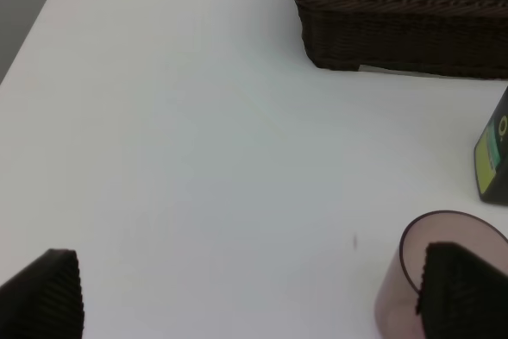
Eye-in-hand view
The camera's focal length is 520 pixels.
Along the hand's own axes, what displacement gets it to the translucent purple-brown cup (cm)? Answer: right: 9.7, down: 15.6, forward: 15.1
